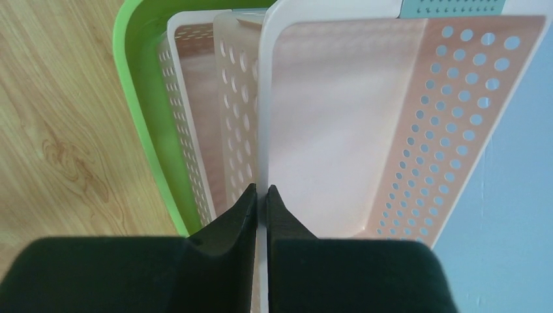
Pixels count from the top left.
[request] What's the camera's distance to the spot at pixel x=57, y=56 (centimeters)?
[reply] It's roughly 25.5 centimeters from the lens.
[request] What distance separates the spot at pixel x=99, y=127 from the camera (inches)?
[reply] Looks like 11.2 inches.
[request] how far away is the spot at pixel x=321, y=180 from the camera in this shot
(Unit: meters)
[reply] Estimated at 0.253 meters.
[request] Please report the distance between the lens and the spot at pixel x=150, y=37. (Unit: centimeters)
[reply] The depth is 29.2 centimeters.
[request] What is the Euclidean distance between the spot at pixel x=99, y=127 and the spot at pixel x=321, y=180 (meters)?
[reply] Straight line: 0.229 meters.
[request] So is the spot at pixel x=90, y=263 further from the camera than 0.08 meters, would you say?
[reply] No
